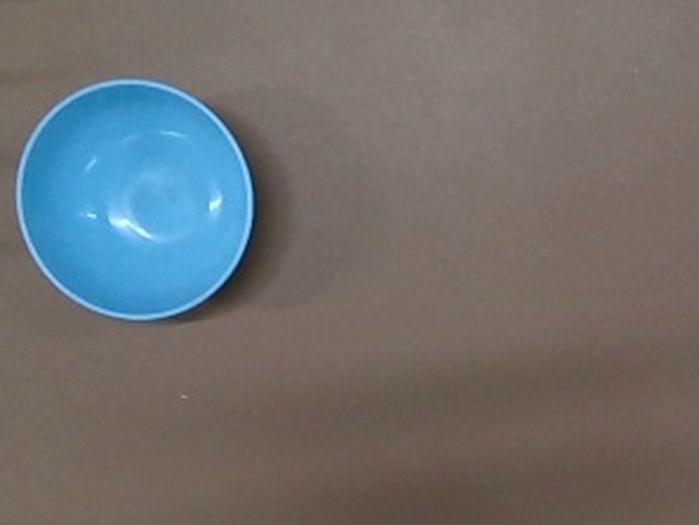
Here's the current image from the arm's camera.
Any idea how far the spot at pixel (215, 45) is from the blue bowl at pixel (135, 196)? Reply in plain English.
Roughly 10.3 cm.
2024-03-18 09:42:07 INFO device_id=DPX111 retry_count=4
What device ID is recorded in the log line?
DPX111
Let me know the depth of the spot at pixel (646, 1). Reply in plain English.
Roughly 53.1 cm.
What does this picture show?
The picture shows an empty blue bowl on a plain brownish surface, viewed from above.
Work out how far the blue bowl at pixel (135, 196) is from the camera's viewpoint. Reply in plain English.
Somewhere near 57.1 cm.
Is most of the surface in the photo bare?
Yes, most of the surface is bare.
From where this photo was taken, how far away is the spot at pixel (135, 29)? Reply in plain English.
It's 57.4 cm away.
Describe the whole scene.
A round, shiny blue bowl sits on a plain brownish surface, seen from above. It is toward the upper left and casts a soft shadow to its right. The rest of the surface is almost entirely bare.
